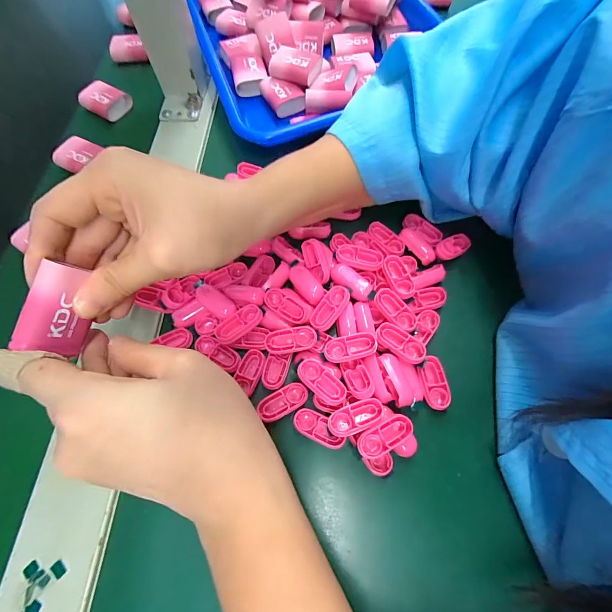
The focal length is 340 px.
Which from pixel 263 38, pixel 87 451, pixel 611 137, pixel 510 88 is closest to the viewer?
pixel 87 451

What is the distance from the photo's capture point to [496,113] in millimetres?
197

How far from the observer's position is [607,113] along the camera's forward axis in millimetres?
153

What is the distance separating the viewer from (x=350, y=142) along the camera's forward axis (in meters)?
0.218

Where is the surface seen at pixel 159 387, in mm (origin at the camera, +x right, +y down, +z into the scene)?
(-62, 34, 142)

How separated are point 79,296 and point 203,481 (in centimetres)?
11.0

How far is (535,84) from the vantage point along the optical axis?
186 millimetres

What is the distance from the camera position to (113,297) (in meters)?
0.178

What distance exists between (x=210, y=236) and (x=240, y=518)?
12.9 centimetres

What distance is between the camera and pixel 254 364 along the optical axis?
8.95 inches

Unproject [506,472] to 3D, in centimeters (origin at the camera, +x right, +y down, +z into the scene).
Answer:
(11.6, 9.7, 19.6)

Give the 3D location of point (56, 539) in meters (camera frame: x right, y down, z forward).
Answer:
(-0.142, 0.132, 0.192)

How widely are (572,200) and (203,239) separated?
19.6 centimetres

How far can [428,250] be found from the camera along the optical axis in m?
0.258

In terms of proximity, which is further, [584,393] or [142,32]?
[142,32]

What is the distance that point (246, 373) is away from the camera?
0.736 feet

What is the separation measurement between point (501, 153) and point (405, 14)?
0.292m

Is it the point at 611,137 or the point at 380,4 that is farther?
the point at 380,4

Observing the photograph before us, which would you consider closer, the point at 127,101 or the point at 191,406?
the point at 191,406

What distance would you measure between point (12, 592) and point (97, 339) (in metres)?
0.140

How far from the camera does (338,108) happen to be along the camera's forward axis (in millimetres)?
303

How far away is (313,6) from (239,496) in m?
0.458

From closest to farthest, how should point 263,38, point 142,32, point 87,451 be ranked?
point 87,451
point 142,32
point 263,38
